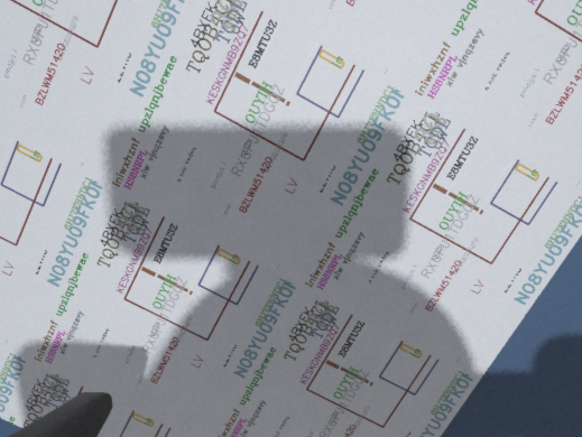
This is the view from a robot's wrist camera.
<question>What's the camera depth reading for the point at 79,344?</question>
<answer>Approx. 14.0 centimetres.</answer>
<question>Depth to the point at 348,16, please.</question>
<answer>Approx. 11.8 centimetres.</answer>
<question>Checking: how far is the point at 293,179 from my camera right now?</question>
<answer>Approx. 12.6 centimetres.</answer>
<question>the depth at the point at 455,38?</question>
<answer>Approx. 11.7 centimetres.</answer>
<question>Could you check if the point at 149,141 is closer to the camera than 20 centimetres? Yes or no?</question>
<answer>Yes.</answer>
<question>How far are the point at 348,16 and the point at 79,344 from each other?</question>
<answer>Approx. 11.2 centimetres.</answer>
<question>How far do you reckon the point at 347,230 is from the point at 455,38?</question>
<answer>Approx. 5.3 centimetres.</answer>
